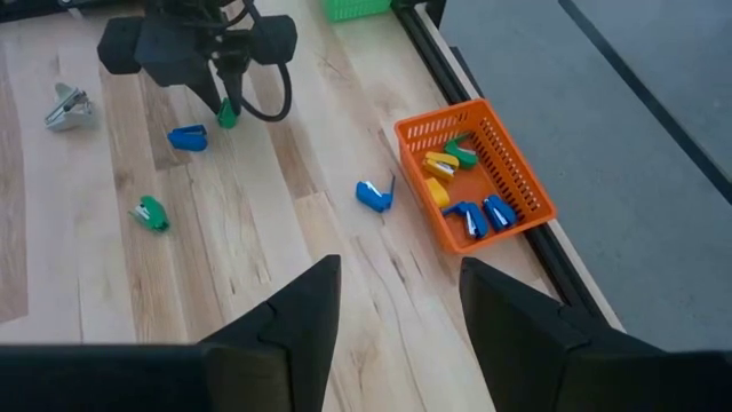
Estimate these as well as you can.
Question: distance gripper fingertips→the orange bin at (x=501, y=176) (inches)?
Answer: 13 inches

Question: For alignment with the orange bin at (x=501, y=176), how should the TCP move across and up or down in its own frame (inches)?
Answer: right: 5 inches, down: 2 inches

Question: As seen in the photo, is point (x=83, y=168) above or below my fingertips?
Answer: above

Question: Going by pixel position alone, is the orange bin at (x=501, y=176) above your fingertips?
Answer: yes

